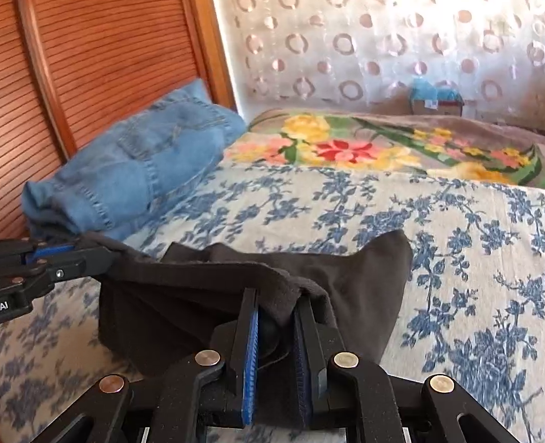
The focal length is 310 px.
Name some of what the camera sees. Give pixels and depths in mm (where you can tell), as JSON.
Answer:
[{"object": "wooden slatted panel", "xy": [3, 58]}, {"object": "blue-flowered bedspread", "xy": [486, 246], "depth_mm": 243}]

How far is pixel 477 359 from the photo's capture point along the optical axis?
16.6 centimetres

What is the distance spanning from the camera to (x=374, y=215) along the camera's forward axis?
31.4 cm

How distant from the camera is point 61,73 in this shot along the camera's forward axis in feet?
2.251

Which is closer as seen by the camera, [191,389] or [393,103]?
[191,389]

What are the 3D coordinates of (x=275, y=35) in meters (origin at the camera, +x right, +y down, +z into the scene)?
(0.018, -1.269, 1.877)

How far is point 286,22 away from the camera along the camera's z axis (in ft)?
5.856

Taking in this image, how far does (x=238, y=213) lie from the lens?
14.28 inches

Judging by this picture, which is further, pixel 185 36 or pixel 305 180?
pixel 185 36

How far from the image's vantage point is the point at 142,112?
16.27 inches

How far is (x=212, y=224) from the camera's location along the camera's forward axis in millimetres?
355

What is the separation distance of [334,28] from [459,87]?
866 mm

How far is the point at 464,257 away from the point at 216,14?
2.360m

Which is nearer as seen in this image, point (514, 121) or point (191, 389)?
point (191, 389)

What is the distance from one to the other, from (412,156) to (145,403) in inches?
42.20

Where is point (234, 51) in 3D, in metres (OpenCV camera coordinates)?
(-0.282, -1.256, 2.067)

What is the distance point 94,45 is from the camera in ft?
2.488

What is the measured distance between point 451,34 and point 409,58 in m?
0.326
